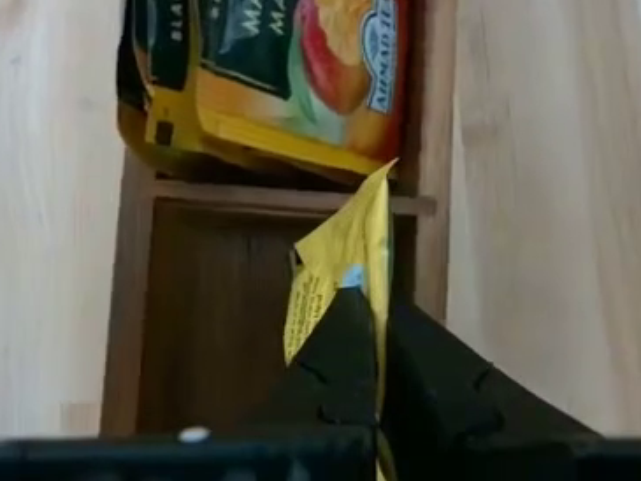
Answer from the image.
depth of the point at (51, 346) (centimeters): 17.4
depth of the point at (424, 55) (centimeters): 15.5
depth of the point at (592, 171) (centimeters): 19.7
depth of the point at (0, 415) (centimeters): 17.1
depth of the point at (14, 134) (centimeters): 17.7
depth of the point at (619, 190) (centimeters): 19.8
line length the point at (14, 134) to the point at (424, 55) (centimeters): 12.7
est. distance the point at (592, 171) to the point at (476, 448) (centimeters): 16.8
